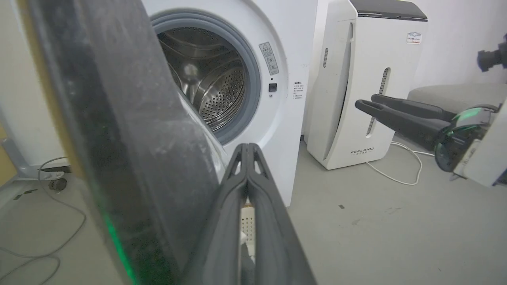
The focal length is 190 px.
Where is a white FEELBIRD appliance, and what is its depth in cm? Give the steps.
Position in the image: (364, 78)
Opposite edges: (317, 75), (408, 93)
Size in the image = √((408 - 317)² + (93 - 75)²) = 93 px
Actual size ≈ 40.8 cm
Distance from the camera = focal length · actual size / size in the image = 190 · 40.8 / 93 = 83.4 cm
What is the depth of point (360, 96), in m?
0.79
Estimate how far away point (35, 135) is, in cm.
85.4
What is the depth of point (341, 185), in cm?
88.4
